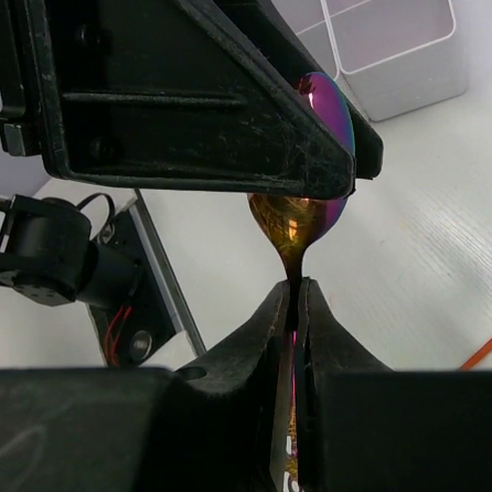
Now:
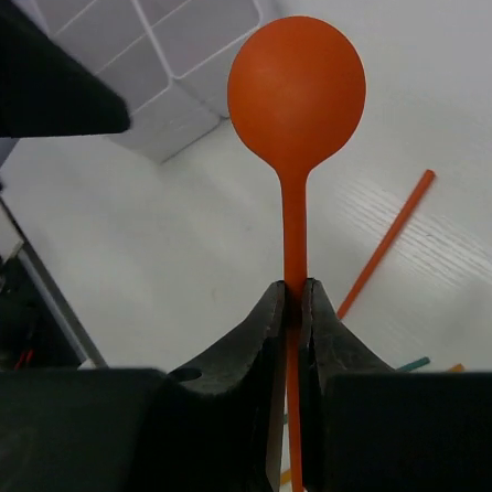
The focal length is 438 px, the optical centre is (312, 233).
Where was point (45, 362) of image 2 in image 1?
[141, 322]
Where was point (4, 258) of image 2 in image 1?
[117, 209]
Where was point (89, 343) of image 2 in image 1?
[186, 314]
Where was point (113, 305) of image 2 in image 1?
[218, 283]
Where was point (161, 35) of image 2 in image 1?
[338, 27]
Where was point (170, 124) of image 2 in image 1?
hidden
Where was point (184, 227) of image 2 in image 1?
hidden
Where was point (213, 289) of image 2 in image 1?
[331, 295]
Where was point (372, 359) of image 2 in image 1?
on the gripper
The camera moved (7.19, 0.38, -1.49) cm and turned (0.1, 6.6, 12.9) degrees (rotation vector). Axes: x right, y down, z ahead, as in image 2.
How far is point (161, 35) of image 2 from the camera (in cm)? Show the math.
Same point in image 1: (338, 27)
Lens distortion: small
Without the rotation = (338, 27) rotated by (-0.1, -6.6, -12.9) degrees = (241, 32)
Shift in x = 241 - 161 = 80 px
Pixels from centre = 241 - 312 = -71 px
Depth = (focal length * move right - pixels from centre * move ahead) / shift = (438 * 7.19 - (-71) * (-1.49)) / 80 = (3149.22 - 105.79) / 80 = 3043.43 / 80 = 38.0 cm
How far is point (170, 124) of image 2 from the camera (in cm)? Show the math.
Same point in image 1: hidden, so can't triangulate
Depth ≈ 40.8 cm
